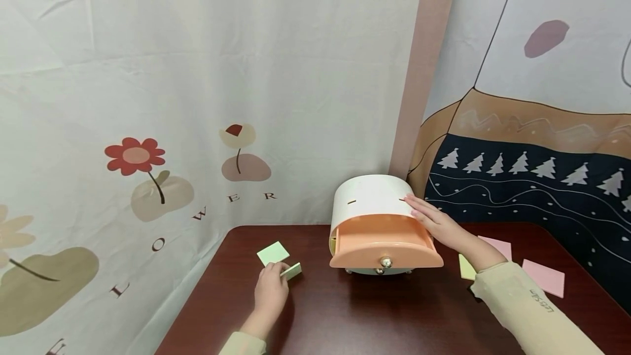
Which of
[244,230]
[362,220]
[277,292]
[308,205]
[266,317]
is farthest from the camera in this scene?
[244,230]

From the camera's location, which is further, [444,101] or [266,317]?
[444,101]

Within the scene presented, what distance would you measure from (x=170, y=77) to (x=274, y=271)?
20.33 inches

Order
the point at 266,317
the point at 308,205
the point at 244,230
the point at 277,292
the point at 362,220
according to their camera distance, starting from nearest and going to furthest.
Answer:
1. the point at 266,317
2. the point at 277,292
3. the point at 362,220
4. the point at 308,205
5. the point at 244,230

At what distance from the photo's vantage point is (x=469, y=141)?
562 mm

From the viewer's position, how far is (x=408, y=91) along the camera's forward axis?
499 millimetres

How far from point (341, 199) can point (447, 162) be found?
0.307m

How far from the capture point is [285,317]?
55.6cm

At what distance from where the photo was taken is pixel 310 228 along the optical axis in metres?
0.818

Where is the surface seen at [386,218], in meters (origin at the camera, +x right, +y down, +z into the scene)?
(0.148, 0.109, 0.557)

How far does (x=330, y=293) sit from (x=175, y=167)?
520mm

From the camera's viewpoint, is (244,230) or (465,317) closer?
(465,317)

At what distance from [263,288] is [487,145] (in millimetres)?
637

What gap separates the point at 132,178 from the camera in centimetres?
52.1

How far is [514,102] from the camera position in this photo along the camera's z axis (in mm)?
508

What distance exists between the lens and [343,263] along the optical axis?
450mm

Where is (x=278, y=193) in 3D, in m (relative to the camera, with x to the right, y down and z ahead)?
(-0.143, 0.057, 0.724)

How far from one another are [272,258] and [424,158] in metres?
0.531

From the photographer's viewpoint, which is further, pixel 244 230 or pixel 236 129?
pixel 244 230

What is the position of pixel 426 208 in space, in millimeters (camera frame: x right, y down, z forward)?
(213, 73, 485)

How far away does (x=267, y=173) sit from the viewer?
674 millimetres

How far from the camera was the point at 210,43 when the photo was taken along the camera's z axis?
46.5 centimetres

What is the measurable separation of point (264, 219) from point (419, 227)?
1.678 feet
